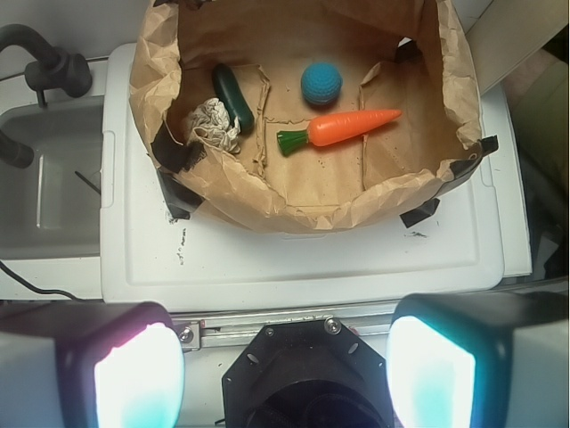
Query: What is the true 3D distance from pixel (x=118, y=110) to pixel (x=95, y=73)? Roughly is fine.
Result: 6 cm.
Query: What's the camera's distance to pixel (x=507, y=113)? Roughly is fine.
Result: 31 cm.
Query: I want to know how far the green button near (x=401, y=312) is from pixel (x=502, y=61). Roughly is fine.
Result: Not visible.
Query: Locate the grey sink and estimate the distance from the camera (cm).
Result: (x=44, y=196), 32 cm
